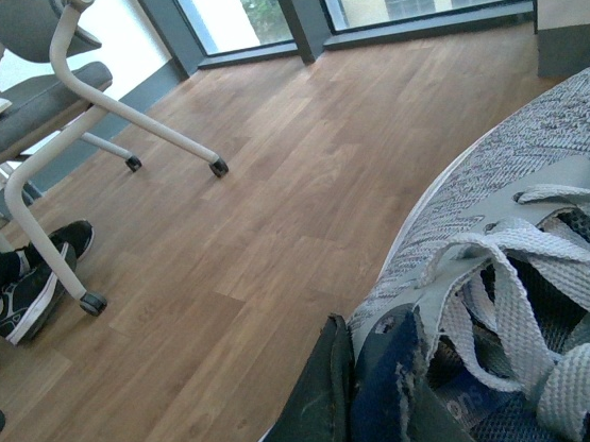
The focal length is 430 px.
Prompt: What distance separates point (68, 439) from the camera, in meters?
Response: Close to 0.803 meters.

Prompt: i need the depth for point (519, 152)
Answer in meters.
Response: I'd estimate 0.141 meters.

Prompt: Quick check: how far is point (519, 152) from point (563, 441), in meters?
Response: Close to 0.091 meters.

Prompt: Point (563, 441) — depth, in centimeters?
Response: I'd estimate 8.6 centimeters.

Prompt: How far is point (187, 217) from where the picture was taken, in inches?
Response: 49.2 inches or so.

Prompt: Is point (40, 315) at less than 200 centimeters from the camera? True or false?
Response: True.

